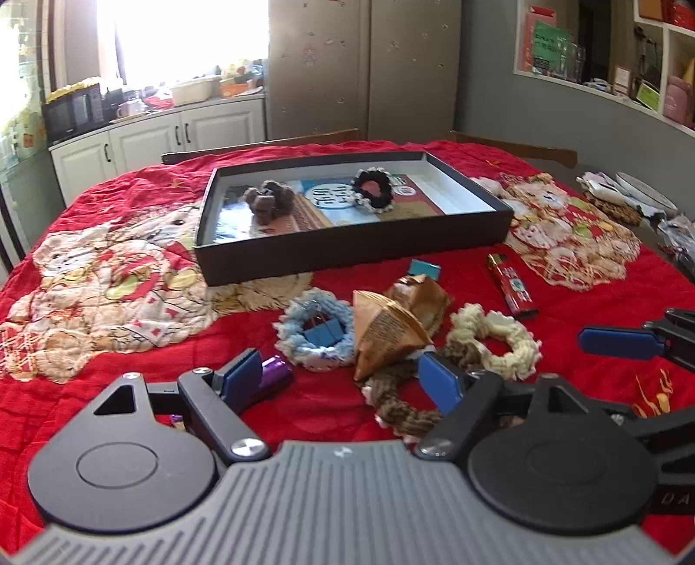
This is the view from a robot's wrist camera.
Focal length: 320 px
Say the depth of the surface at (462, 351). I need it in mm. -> That's 191 mm.
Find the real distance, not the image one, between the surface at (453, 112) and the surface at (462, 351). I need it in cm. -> Around 160.1 cm.
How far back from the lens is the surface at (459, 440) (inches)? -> 2.4 in.
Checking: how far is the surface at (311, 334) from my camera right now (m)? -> Estimated at 0.217 m.
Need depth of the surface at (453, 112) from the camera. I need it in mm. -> Its depth is about 1437 mm.
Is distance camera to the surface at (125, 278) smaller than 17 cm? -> No.
